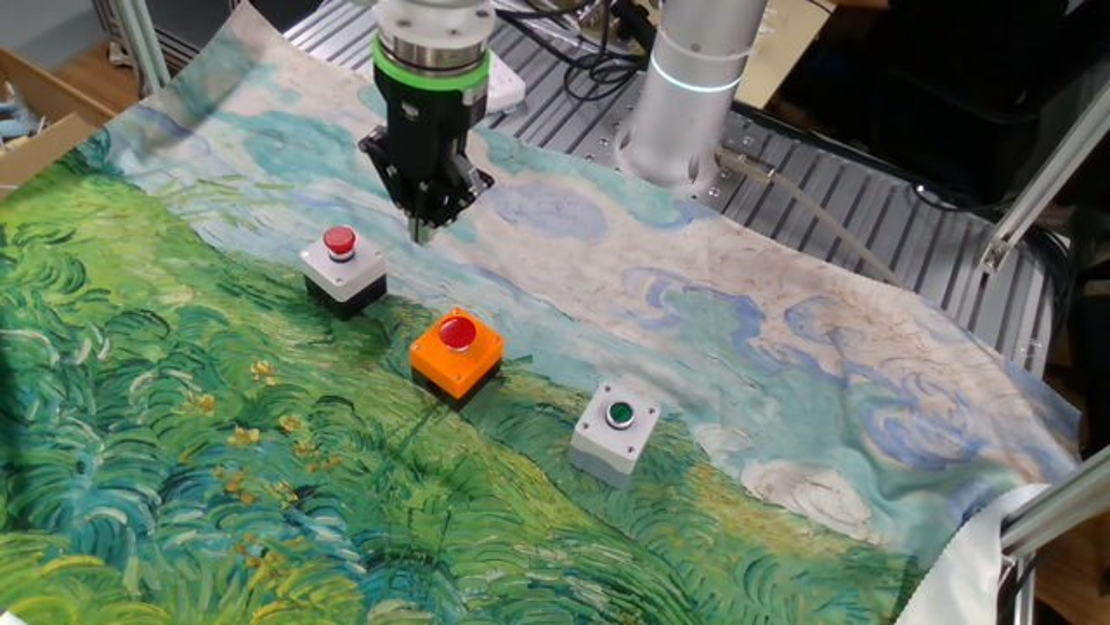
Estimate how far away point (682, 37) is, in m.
0.975
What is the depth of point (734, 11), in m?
0.930
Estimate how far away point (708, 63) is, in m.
0.987
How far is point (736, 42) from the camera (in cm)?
96.7
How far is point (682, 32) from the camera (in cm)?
97.1
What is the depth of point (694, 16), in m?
0.948
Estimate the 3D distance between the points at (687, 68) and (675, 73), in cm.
2.0
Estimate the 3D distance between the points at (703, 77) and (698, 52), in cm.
3.6
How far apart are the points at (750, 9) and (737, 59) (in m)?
0.073
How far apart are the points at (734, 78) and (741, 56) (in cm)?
3.7
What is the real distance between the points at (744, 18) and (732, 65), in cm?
6.8
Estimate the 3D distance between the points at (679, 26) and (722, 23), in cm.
5.6
